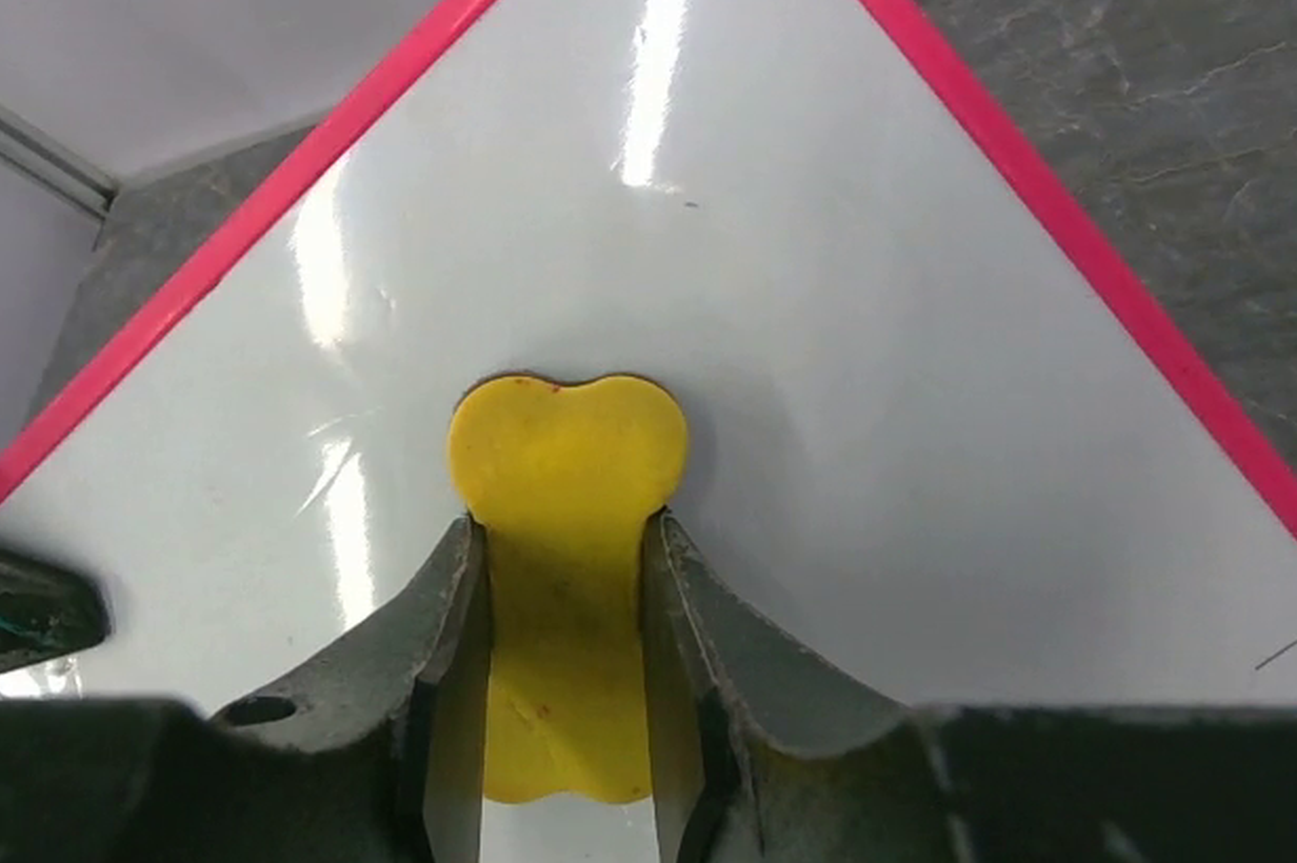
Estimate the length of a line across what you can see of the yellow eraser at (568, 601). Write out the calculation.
Physical span ≈ 6.7 cm
Endpoints: (568, 386), (568, 790)
Apparent span = 790 - 386 = 404 px
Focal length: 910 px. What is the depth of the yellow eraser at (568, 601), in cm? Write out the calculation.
Depth = focal length × physical span / apparent span = 910 × 6.7 / 404 = 15.1 cm
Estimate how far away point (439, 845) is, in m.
0.076
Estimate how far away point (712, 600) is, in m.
0.105
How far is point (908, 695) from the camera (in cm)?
16.6
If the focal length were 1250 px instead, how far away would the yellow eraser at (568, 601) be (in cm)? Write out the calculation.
Depth = focal length × physical span / apparent span = 1250 × 6.7 / 404 = 20.7 cm
